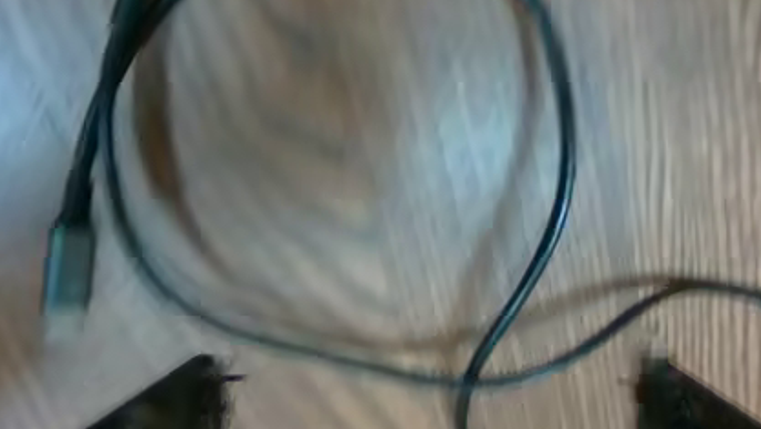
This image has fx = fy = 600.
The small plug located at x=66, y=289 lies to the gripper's left.
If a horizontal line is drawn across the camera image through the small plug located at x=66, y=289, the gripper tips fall below it.
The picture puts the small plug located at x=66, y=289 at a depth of 16.4 cm.
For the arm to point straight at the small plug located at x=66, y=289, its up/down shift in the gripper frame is 2.8 cm down.
